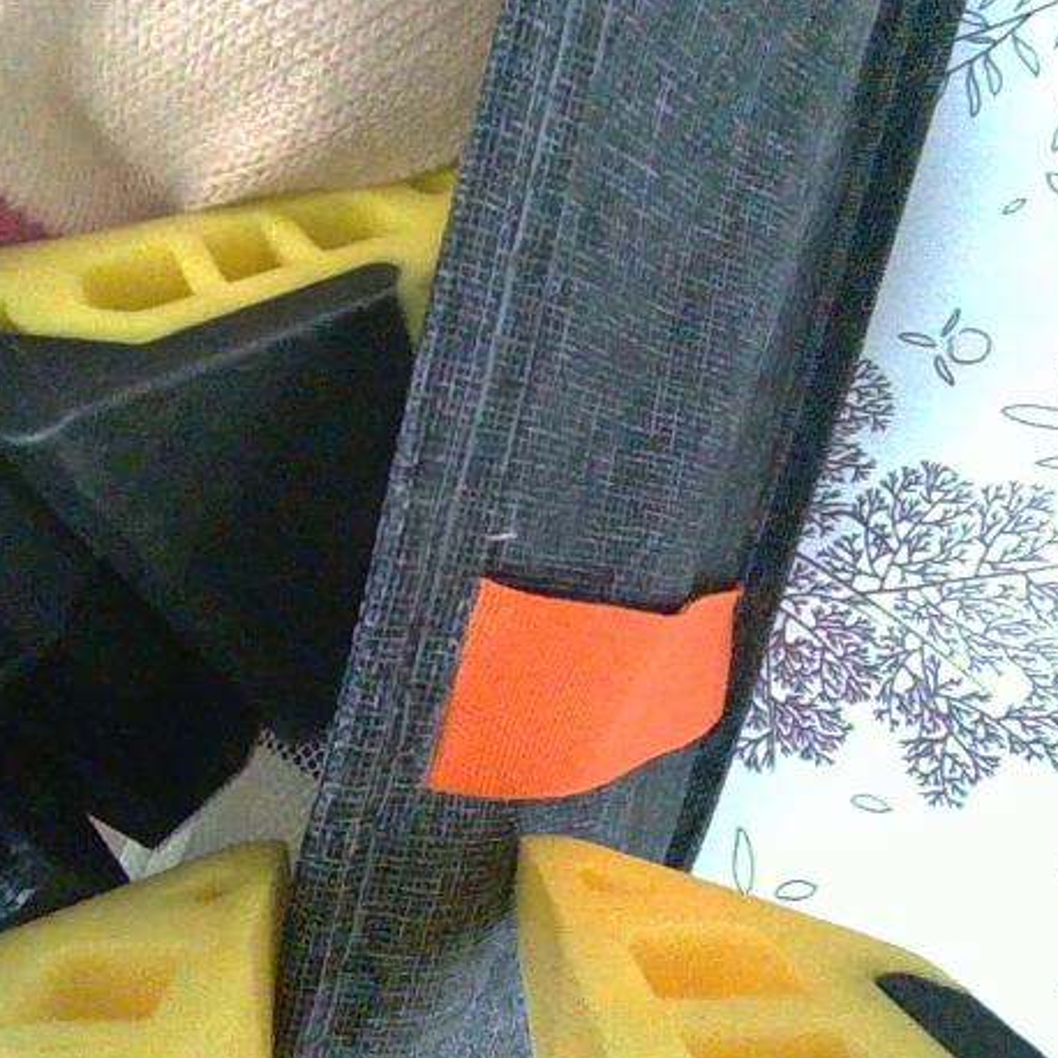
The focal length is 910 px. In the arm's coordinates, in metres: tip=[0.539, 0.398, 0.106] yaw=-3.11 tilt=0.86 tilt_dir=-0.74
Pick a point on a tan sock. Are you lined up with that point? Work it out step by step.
Tan sock: pixel (112, 75)
Spot straight below the gripper: (709, 778)
Gap right in the image ≈ -0.003 m
Gap up in the image ≈ 0.073 m
Image right, in the arm's axes = (cos(yaw), sin(yaw)) = (cos(-3.11), sin(-3.11)) = (-1.000, -0.032)
Image up, in the arm's axes = (-sin(yaw), cos(yaw)) = (0.032, -1.000)
Move = gap right × image right + gap up × image up = -0.003 × (-1.000, -0.032) + 0.073 × (0.032, -1.000) = (0.005, -0.073) m
Goal = tip + move = (0.539, 0.398) + (0.005, -0.073) = (0.544, 0.325) m
Length of the move = √(0.005² + (-0.073)²) = 0.073 m
Lined up (within 0.02 m)? 0.073 ≥ 0.02, so no
